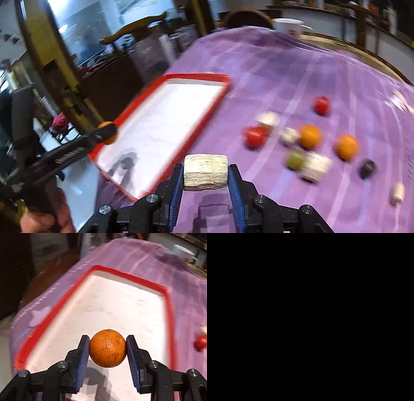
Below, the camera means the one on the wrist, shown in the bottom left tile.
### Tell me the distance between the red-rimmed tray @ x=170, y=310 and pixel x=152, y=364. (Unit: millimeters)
approximately 212 mm

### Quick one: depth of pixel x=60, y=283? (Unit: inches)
approximately 12.6 in

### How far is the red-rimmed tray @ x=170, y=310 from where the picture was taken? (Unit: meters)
approximately 0.254 m

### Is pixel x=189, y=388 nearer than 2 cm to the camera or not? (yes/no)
no

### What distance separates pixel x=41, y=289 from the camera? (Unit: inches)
approximately 12.8 in

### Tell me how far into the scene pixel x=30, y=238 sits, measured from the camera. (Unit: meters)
approximately 0.473 m

